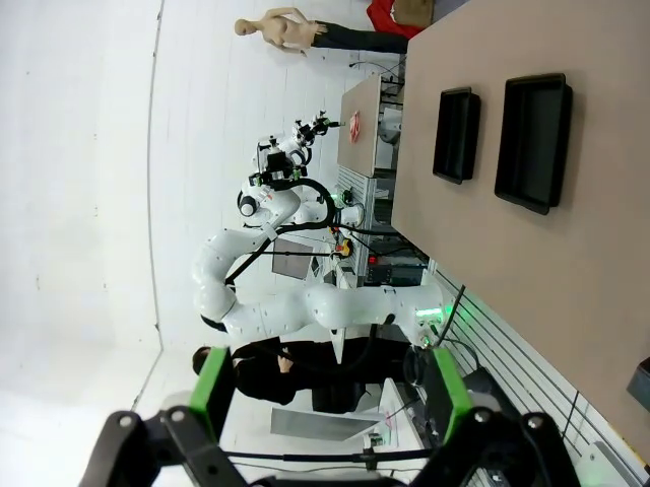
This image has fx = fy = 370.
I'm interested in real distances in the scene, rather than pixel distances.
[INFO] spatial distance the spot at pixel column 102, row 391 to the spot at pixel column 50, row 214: 6 feet
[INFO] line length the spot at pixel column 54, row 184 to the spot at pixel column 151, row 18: 6 feet
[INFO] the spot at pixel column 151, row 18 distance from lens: 9 feet
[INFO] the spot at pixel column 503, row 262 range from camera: 2 feet
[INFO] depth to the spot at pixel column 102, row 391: 8 feet
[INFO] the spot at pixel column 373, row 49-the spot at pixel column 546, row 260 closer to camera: The spot at pixel column 546, row 260
